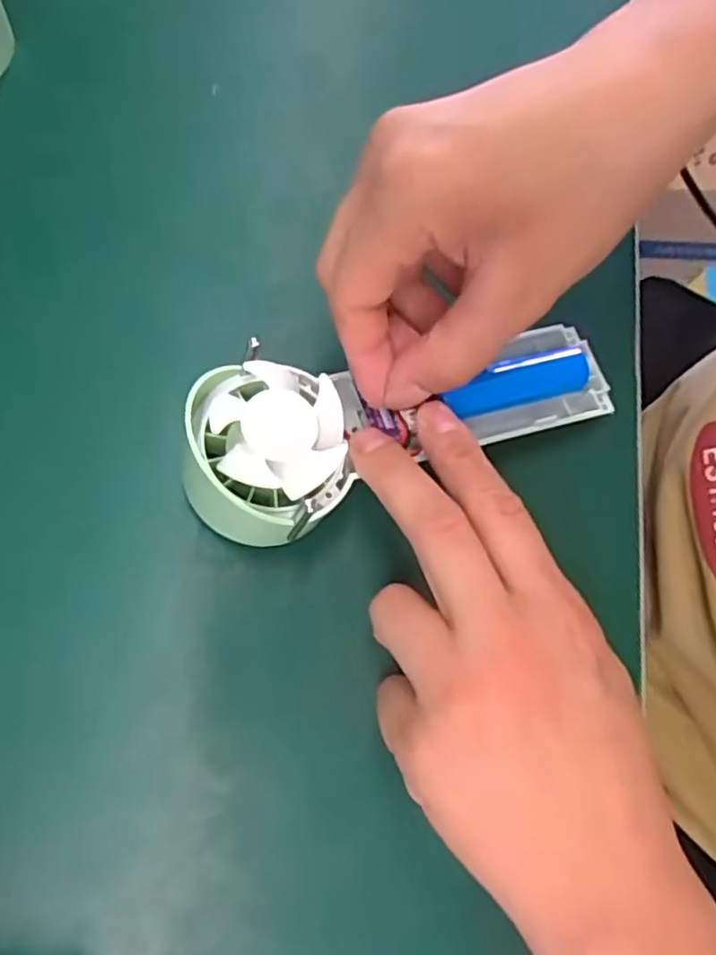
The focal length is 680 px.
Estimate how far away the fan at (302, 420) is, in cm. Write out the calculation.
Opposite edges: (182, 484), (576, 329)
Real size: about 15.8 cm
Size in the image = sqrt((576 - 182)^2 + (484 - 329)^2) = 423 px
Depth = focal length * real size / size in the image = 680 * 15.8 / 423 = 25.4 cm
